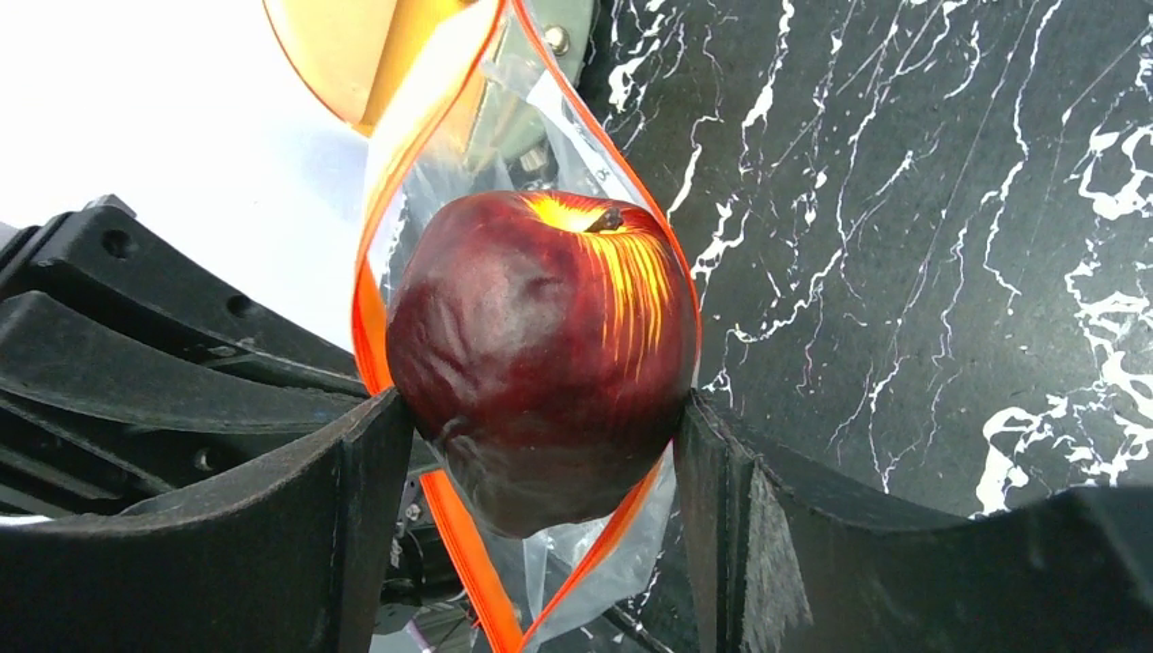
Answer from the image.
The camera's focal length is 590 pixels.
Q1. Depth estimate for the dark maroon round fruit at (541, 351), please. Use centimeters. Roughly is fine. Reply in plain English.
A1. The dark maroon round fruit at (541, 351) appears at a camera distance of 11 cm.

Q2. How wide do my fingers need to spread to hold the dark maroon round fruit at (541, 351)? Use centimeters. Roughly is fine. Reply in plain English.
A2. The dark maroon round fruit at (541, 351) is approximately 7 cm in width.

